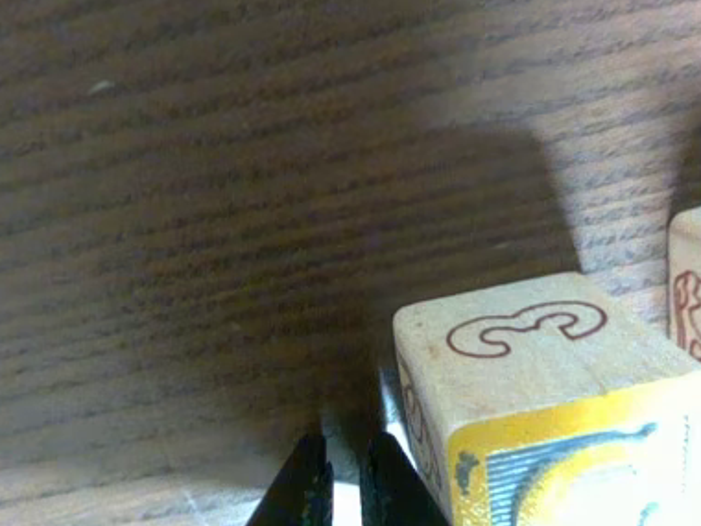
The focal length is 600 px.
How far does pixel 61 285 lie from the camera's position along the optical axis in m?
0.082

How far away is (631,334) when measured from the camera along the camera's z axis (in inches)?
2.83

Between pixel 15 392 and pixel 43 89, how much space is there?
0.143ft

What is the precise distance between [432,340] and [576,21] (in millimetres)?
45

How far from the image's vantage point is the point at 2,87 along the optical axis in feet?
0.237

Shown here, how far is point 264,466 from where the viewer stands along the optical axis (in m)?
0.095

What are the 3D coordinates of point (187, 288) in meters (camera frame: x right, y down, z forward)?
(-0.023, 0.004, 0.084)

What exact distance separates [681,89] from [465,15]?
32mm

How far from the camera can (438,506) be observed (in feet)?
0.240

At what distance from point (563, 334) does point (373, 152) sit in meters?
0.034

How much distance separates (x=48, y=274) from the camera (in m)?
0.081

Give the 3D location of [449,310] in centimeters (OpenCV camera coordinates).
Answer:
(1.4, 0.7, 8.4)

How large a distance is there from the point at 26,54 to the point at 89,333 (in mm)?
38

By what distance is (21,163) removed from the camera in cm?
7.6

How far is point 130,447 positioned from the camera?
0.300 feet

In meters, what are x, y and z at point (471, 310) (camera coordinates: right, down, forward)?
(0.017, 0.007, 0.083)

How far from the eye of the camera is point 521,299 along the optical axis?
84mm

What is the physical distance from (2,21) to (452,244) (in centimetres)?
6.4
